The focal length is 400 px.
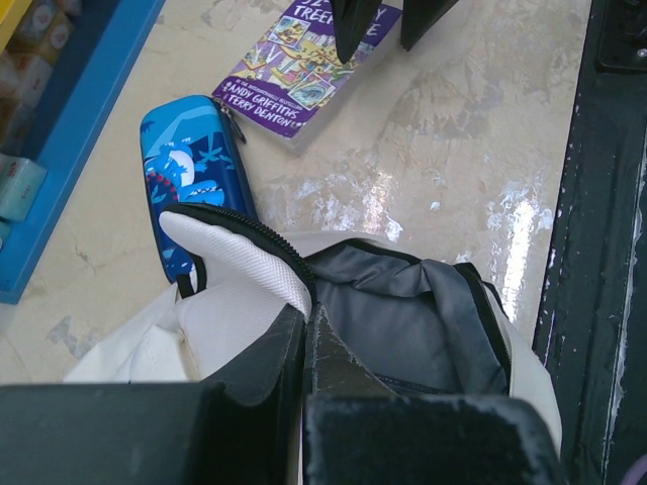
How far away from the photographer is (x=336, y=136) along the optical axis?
0.43 m

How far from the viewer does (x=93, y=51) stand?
1.690ft

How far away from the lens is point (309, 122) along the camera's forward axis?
0.41m

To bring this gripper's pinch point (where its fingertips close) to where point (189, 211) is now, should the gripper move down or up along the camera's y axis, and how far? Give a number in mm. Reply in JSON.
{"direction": "up", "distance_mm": 39}

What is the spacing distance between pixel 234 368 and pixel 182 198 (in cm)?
33.4

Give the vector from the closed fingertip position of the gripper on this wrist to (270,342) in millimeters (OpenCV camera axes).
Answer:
(-7, 0, -47)

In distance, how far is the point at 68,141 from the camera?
47.9 centimetres

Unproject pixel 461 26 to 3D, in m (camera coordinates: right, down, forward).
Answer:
(0.148, -0.247, 0.440)

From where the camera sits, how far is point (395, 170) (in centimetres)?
40.3

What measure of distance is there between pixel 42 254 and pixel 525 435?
0.54m

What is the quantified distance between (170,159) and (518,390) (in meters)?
0.37

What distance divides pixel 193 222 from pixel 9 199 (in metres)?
0.41

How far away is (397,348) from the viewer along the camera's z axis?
323 millimetres

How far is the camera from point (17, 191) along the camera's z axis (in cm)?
44.1

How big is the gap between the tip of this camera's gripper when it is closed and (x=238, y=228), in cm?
4.2

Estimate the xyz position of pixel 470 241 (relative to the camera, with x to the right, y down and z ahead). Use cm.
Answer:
(13.1, -0.4, 36.8)

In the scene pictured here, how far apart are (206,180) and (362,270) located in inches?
6.99

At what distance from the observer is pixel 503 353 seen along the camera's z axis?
0.842 feet

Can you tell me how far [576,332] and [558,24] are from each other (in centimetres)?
32.7

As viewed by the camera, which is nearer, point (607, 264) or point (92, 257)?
point (607, 264)

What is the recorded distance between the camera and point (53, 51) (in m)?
0.51

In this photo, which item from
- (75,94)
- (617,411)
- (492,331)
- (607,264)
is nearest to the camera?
(492,331)

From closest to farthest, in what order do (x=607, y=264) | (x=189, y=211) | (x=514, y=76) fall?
(x=189, y=211) < (x=607, y=264) < (x=514, y=76)

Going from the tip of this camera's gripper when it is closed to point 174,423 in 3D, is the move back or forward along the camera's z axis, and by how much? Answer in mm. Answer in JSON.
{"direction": "back", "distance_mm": 116}

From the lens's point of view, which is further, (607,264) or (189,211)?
(607,264)

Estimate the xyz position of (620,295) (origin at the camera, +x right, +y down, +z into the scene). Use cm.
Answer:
(24.3, 4.2, 32.7)

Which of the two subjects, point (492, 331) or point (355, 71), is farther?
point (355, 71)
